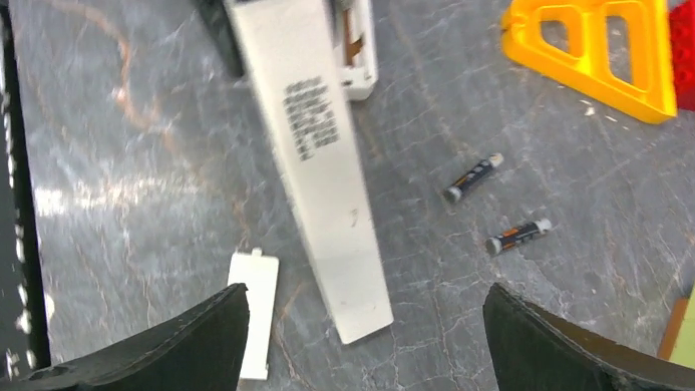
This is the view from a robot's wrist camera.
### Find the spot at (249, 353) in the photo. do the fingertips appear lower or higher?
In the photo, the fingertips appear higher than the spot at (249, 353).

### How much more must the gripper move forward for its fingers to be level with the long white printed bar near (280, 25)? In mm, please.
The long white printed bar near (280, 25): 52 millimeters.

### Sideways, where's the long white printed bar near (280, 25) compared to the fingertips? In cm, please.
2.6 centimeters left, approximately.

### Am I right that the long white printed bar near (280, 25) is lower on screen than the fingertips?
No.

